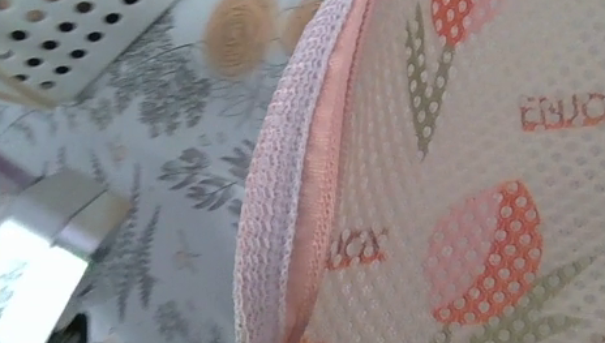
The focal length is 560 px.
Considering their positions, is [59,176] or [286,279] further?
[59,176]

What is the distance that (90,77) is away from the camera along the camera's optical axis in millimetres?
300

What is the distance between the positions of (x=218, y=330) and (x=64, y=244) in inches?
4.43

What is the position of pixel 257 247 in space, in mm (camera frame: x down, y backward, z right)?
(16, -114, -9)

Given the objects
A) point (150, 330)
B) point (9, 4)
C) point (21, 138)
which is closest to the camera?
point (9, 4)

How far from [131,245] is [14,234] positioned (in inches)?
5.70

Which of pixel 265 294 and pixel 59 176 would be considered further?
pixel 59 176

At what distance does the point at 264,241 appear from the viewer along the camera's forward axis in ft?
0.373

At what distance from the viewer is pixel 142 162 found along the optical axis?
0.276 meters

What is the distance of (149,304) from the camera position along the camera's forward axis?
0.847ft

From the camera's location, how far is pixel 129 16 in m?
0.270

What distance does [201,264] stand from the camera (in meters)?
0.243

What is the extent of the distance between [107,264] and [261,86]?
125mm

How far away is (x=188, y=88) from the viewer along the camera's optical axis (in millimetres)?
264

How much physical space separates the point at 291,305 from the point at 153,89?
196mm

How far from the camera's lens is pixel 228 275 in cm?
23.2

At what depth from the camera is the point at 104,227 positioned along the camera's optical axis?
0.143 metres

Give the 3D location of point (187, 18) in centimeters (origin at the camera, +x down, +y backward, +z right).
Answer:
(-7.2, -27.2, -5.6)

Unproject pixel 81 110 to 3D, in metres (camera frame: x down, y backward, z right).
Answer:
(-0.035, -0.313, -0.126)

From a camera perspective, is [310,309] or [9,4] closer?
[310,309]

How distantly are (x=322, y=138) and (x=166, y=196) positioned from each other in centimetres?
16.7

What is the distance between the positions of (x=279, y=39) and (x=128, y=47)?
3.98 inches

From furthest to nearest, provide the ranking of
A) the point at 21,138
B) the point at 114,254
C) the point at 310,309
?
the point at 21,138 > the point at 114,254 > the point at 310,309
